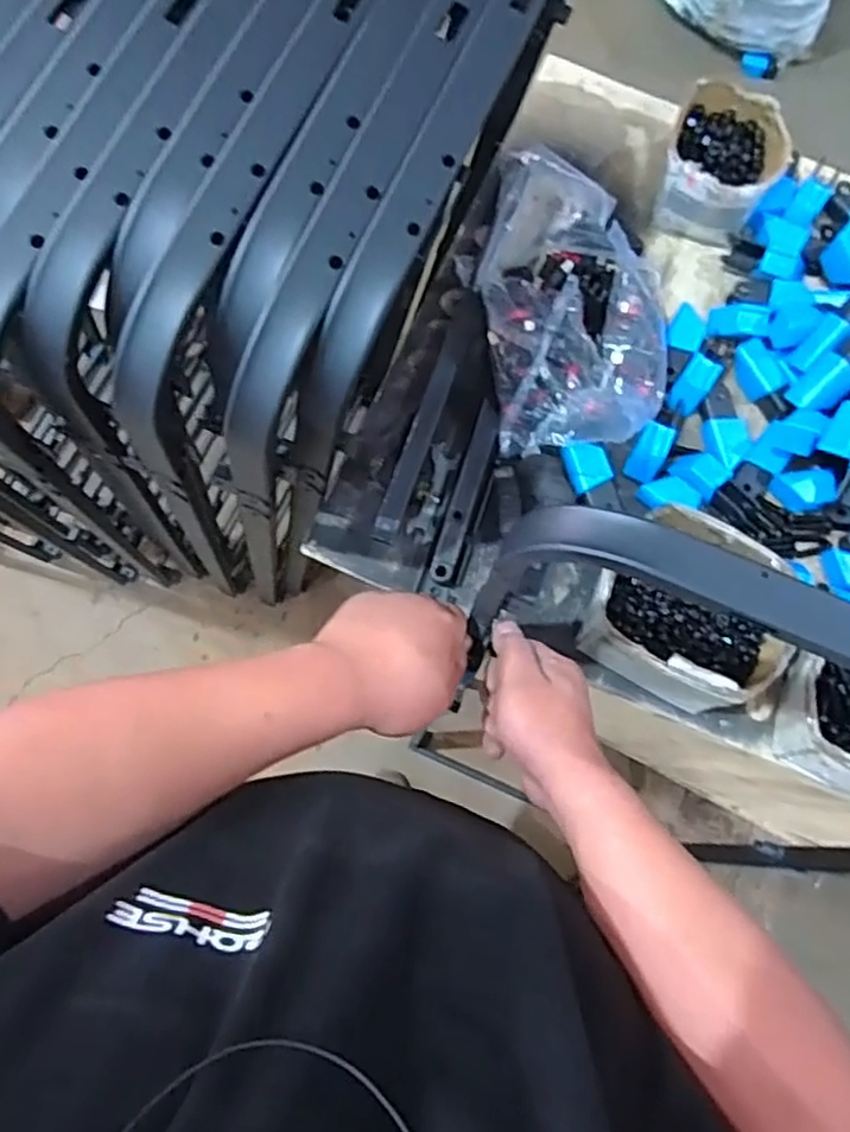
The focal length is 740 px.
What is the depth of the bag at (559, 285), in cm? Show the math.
Endpoints: (545, 149), (590, 442)
Real span ≈ 26.9 cm
Span in pixels = √((590 − 545)² + (442 − 149)²) = 296 px
Depth = focal length × real span / span in pixels = 740 × 26.9 / 296 = 67.2 cm
